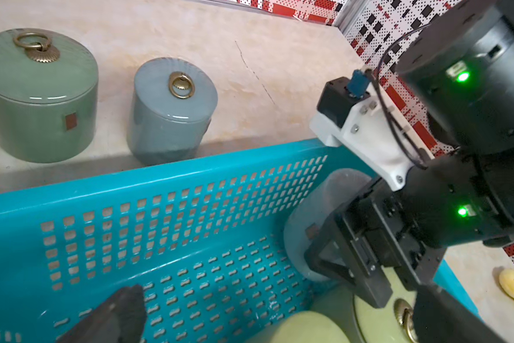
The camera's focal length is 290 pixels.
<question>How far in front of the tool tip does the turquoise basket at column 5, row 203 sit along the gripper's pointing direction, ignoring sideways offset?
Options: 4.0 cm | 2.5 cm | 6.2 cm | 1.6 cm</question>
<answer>6.2 cm</answer>
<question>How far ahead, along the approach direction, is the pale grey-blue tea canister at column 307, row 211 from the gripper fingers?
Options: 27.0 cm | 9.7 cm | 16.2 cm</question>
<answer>16.2 cm</answer>
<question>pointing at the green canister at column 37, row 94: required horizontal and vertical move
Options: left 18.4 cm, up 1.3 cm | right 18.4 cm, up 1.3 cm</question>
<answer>left 18.4 cm, up 1.3 cm</answer>
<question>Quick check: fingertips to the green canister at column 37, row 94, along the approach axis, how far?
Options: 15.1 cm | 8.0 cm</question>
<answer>15.1 cm</answer>
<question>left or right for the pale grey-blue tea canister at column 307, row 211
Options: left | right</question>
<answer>right</answer>
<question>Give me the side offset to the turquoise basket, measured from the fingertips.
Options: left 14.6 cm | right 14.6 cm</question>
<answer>left 14.6 cm</answer>
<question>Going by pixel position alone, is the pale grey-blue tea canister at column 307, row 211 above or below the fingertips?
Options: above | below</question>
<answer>above</answer>
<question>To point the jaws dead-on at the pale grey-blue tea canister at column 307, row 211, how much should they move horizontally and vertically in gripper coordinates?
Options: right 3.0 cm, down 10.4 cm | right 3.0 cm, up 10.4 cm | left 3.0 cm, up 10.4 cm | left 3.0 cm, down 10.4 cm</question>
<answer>right 3.0 cm, down 10.4 cm</answer>
